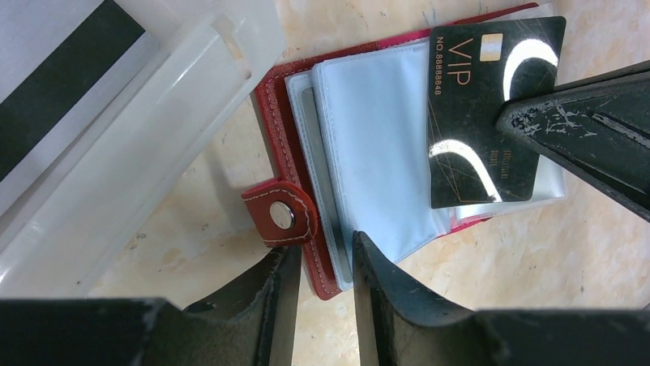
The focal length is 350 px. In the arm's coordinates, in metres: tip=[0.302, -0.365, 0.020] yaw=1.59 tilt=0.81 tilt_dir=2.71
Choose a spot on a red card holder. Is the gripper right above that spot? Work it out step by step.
Red card holder: pixel (298, 219)
Spot straight below the gripper: (323, 239)
Error right in the image ~ -0.017 m
Error up in the image ~ 0.013 m
Image right, in the arm's axes = (cos(yaw), sin(yaw)) = (cos(1.59), sin(1.59)) = (-0.019, 1.000)
Image up, in the arm's axes = (-sin(yaw), cos(yaw)) = (-1.000, -0.019)
Move = error right * image right + error up * image up = -0.017 * (-0.019, 1.000) + 0.013 * (-1.000, -0.019) = (-0.013, -0.017) m
Goal = tip + move = (0.302, -0.365) + (-0.013, -0.017) = (0.289, -0.382) m
Distance to move = sqrt((-0.013)**2 + (-0.017)**2) = 0.021 m
Lined up (within 0.02 m)? 0.021 >= 0.02, so no
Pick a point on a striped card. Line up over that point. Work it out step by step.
Striped card: pixel (40, 105)
Spot straight below the gripper: (323, 239)
Error right in the image ~ -0.093 m
Error up in the image ~ 0.052 m
Image right, in the arm's axes = (cos(yaw), sin(yaw)) = (cos(1.59), sin(1.59)) = (-0.019, 1.000)
Image up, in the arm's axes = (-sin(yaw), cos(yaw)) = (-1.000, -0.019)
Move = error right * image right + error up * image up = -0.093 * (-0.019, 1.000) + 0.052 * (-1.000, -0.019) = (-0.050, -0.094) m
Goal = tip + move = (0.302, -0.365) + (-0.050, -0.094) = (0.252, -0.459) m
Distance to move = sqrt((-0.050)**2 + (-0.094)**2) = 0.106 m
Lined up already (within 0.02 m)? 0.106 >= 0.02, so no
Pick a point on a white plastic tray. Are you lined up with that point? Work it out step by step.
White plastic tray: pixel (160, 105)
Spot straight below the gripper: (323, 239)
Error right in the image ~ -0.060 m
Error up in the image ~ 0.050 m
Image right, in the arm's axes = (cos(yaw), sin(yaw)) = (cos(1.59), sin(1.59)) = (-0.019, 1.000)
Image up, in the arm's axes = (-sin(yaw), cos(yaw)) = (-1.000, -0.019)
Move = error right * image right + error up * image up = -0.060 * (-0.019, 1.000) + 0.050 * (-1.000, -0.019) = (-0.049, -0.061) m
Goal = tip + move = (0.302, -0.365) + (-0.049, -0.061) = (0.253, -0.426) m
Distance to move = sqrt((-0.049)**2 + (-0.061)**2) = 0.078 m
Lined up (within 0.02 m)? 0.078 >= 0.02, so no
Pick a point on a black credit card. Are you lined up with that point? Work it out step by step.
Black credit card: pixel (485, 114)
Spot straight below the gripper: (323, 239)
Error right in the image ~ 0.078 m
Error up in the image ~ 0.055 m
Image right, in the arm's axes = (cos(yaw), sin(yaw)) = (cos(1.59), sin(1.59)) = (-0.019, 1.000)
Image up, in the arm's axes = (-sin(yaw), cos(yaw)) = (-1.000, -0.019)
Move = error right * image right + error up * image up = 0.078 * (-0.019, 1.000) + 0.055 * (-1.000, -0.019) = (-0.056, 0.077) m
Goal = tip + move = (0.302, -0.365) + (-0.056, 0.077) = (0.246, -0.288) m
Distance to move = sqrt((-0.056)**2 + 0.077**2) = 0.095 m
Lined up (within 0.02 m)? 0.095 >= 0.02, so no
